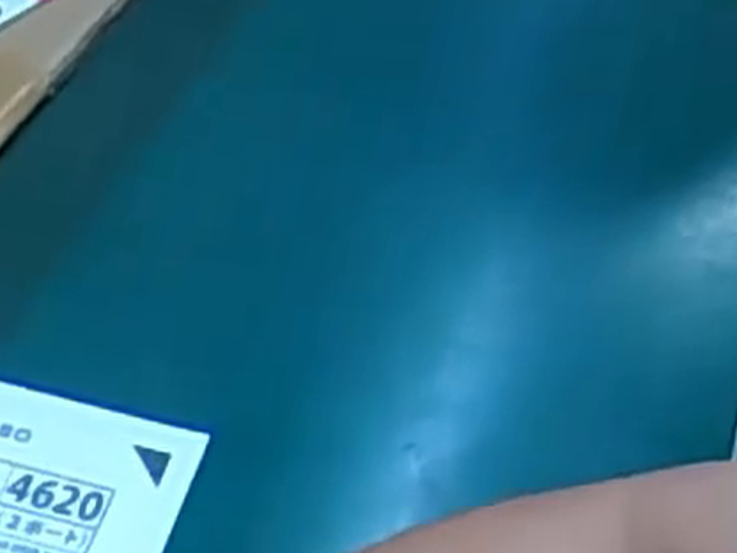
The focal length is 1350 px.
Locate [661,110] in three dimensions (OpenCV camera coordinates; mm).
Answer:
(147, -83, 686)

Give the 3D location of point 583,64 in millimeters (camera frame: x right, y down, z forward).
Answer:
(106, -105, 673)

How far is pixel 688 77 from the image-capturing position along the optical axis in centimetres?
67.5

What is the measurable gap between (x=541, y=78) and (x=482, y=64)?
30 millimetres

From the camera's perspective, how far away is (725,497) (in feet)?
1.190

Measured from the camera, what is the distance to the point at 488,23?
671mm

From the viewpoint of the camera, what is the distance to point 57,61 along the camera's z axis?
0.599 meters

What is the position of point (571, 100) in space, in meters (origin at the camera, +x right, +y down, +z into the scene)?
(0.102, -0.089, 0.684)

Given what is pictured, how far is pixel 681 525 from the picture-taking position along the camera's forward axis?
361 mm

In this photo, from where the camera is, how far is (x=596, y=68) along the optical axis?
0.675 meters

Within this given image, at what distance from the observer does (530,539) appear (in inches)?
14.22

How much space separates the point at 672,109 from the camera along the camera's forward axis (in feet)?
2.248

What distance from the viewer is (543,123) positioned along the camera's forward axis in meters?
0.691
